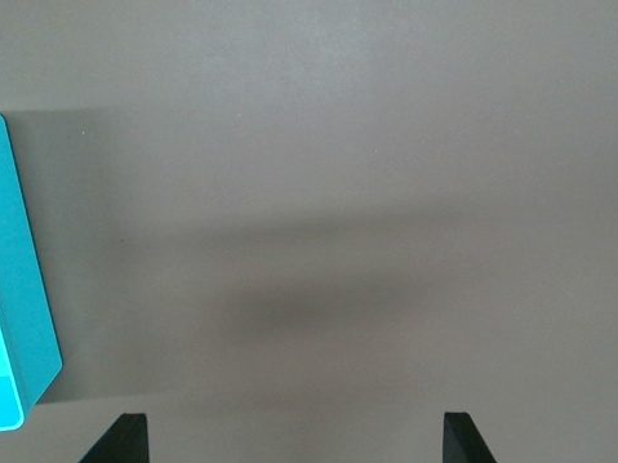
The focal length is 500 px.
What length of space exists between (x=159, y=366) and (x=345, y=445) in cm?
24.9

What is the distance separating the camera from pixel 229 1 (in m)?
0.507

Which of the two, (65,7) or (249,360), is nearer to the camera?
(65,7)

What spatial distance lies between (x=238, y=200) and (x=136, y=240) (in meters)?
0.124

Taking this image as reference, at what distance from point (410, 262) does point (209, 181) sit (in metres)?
0.242

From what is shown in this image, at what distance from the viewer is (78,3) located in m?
0.509

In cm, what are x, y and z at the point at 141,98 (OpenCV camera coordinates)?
(-17.6, -13.9, 53.0)

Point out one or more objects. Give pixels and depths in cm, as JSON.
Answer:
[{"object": "bin", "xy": [29, 303], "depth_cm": 53.7}, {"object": "bare table", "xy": [428, 176], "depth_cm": 54.5}]

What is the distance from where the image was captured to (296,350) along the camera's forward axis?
0.595m

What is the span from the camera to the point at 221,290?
578 mm

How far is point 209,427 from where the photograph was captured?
0.620m

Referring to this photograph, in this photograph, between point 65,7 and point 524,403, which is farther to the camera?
point 524,403

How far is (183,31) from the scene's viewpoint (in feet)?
1.688

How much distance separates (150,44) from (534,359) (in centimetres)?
56.3

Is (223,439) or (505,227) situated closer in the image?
(505,227)

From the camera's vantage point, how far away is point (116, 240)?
56.6 centimetres

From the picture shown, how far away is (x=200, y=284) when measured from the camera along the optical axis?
1.893 feet

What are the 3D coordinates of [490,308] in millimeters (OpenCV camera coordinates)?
(214, 91, 580)
